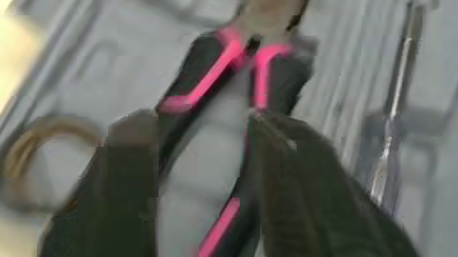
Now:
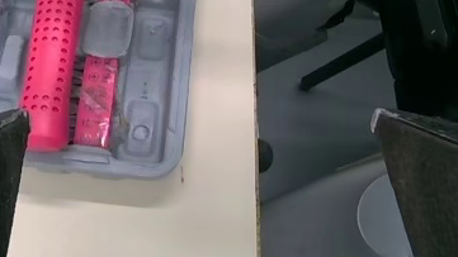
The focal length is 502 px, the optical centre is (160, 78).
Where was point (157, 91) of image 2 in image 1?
out of view
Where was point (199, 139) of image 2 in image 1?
out of view
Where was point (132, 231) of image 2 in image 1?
out of view
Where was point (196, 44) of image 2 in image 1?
out of view
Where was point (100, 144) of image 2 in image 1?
out of view
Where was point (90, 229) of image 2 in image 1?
out of view
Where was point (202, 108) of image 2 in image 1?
out of view
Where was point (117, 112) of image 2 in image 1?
out of view
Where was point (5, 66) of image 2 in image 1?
hidden
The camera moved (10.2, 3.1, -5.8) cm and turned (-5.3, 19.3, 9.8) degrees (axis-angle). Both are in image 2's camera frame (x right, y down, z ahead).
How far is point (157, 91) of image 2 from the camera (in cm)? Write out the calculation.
Match in image 1: out of view, so can't triangulate
Depth ≈ 25.1 cm
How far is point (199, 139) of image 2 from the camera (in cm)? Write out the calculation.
Match in image 1: out of view, so can't triangulate
Depth ≈ 24.8 cm
